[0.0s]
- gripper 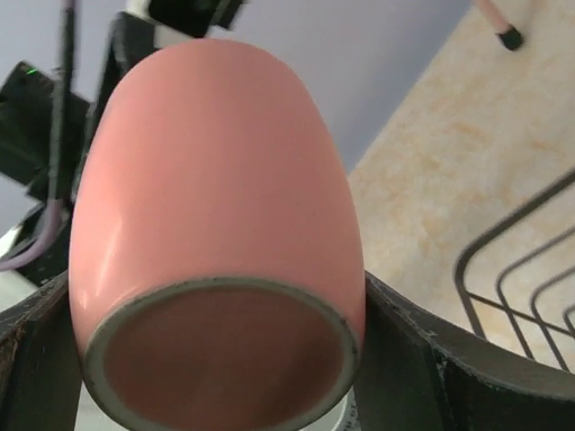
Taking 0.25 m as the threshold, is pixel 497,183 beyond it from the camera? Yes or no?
Yes
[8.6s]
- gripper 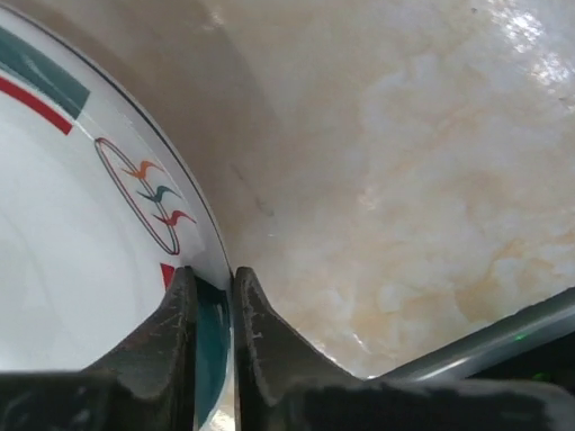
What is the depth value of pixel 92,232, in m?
Relative to the camera, pixel 92,232 sits at a depth of 0.157 m.
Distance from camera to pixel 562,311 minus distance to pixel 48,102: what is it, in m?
Compared with pixel 48,102, pixel 562,311 is farther from the lens by 0.043 m.
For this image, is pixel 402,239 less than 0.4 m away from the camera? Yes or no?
Yes
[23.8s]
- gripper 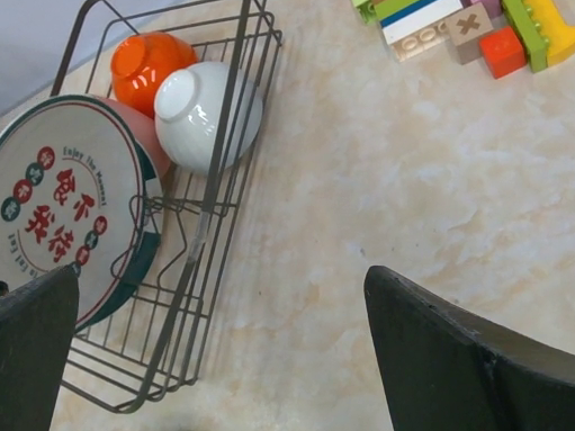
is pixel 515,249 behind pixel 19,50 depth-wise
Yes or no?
No
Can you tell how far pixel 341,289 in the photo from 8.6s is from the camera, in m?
From where the picture was taken, pixel 341,289 in the photo from 8.6s is about 0.176 m away.
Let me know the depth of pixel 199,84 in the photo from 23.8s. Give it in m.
Measured from the camera, pixel 199,84 in the photo from 23.8s is 0.449 m away.
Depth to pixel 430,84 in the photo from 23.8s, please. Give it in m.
The z-distance from the camera to pixel 430,84 in the photo from 23.8s is 0.438 m.
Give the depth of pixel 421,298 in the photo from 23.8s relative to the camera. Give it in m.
The distance between the lens and pixel 421,298 in the photo from 23.8s is 0.116 m.
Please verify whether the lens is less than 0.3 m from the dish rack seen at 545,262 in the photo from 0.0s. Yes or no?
No
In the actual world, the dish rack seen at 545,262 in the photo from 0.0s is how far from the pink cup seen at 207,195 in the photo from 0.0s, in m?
distance from the dish rack seen at 545,262 in the photo from 0.0s to the pink cup seen at 207,195 in the photo from 0.0s is roughly 0.403 m
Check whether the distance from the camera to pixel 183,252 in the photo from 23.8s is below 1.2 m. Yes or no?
Yes
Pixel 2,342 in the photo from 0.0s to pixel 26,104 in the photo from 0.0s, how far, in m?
Going straight from pixel 2,342 in the photo from 0.0s to pixel 26,104 in the photo from 0.0s covers 0.248 m.
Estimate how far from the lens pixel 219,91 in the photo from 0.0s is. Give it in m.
Along the camera's viewing axis, pixel 219,91 in the photo from 0.0s is 0.117 m out.
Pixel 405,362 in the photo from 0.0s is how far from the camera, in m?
In camera coordinates, pixel 405,362 in the photo from 0.0s has a depth of 0.098 m.
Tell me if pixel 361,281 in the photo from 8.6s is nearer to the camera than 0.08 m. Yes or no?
No
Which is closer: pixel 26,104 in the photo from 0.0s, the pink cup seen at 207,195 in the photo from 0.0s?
For pixel 26,104 in the photo from 0.0s versus the pink cup seen at 207,195 in the photo from 0.0s, closer to the camera is the pink cup seen at 207,195 in the photo from 0.0s.
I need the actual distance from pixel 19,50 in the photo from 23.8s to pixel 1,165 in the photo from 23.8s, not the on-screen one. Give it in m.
Taking depth into account, pixel 19,50 in the photo from 23.8s and pixel 1,165 in the photo from 23.8s are 0.499 m apart.
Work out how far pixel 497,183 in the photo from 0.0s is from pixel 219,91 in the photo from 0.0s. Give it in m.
The 3D distance between pixel 497,183 in the photo from 0.0s and pixel 219,91 in the photo from 0.0s comes to 0.443 m.
